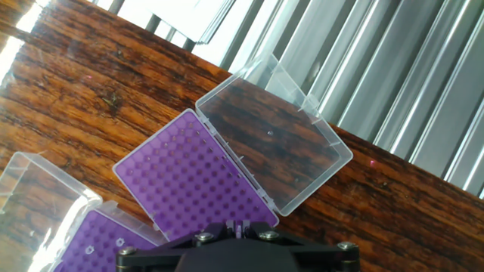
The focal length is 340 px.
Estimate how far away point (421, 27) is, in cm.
33.6
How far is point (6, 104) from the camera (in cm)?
32.5
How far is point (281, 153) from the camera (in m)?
0.327
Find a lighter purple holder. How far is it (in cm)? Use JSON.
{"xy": [187, 183], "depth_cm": 28.2}
